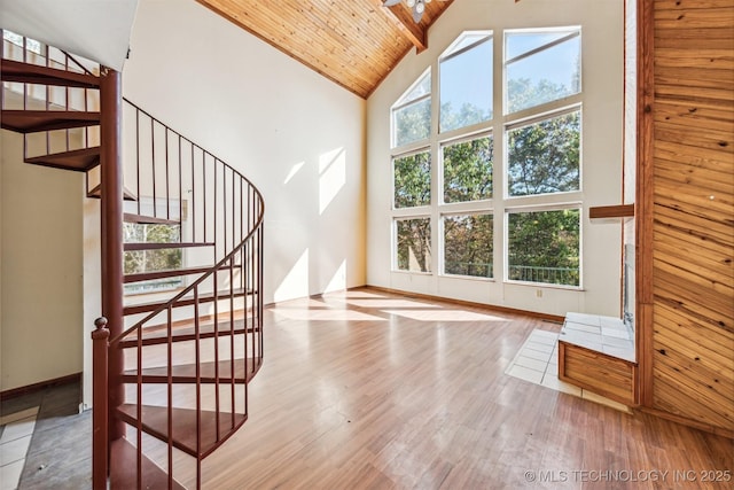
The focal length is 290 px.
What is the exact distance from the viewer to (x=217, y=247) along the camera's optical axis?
473 cm

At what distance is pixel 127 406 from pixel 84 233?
4.94 ft

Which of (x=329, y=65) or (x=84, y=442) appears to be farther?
(x=329, y=65)

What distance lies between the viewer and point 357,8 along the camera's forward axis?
5406 millimetres

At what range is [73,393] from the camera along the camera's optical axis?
109 inches

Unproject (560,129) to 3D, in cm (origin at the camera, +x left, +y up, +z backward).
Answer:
(-312, 187, -470)

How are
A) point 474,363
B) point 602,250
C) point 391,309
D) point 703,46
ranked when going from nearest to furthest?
1. point 703,46
2. point 474,363
3. point 602,250
4. point 391,309

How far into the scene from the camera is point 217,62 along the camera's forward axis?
482cm

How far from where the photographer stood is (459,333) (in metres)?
4.14

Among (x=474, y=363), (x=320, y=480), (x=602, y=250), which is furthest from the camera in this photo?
(x=602, y=250)

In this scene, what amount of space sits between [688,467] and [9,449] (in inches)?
173

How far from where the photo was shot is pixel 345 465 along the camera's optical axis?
1.79 m

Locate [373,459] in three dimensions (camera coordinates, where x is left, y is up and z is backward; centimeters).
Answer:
(-4, -135, -183)

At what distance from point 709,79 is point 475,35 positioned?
469 centimetres

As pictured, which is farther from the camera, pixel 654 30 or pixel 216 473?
pixel 654 30

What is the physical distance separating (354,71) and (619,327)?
268 inches

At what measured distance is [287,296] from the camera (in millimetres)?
5926

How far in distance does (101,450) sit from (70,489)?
0.41 meters

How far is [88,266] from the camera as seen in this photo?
2.49 metres

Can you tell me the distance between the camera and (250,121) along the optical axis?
17.2 feet

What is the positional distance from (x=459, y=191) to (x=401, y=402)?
14.8 feet

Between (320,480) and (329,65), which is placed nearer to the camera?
(320,480)

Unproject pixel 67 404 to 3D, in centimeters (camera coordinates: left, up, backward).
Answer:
(264, -140, -256)
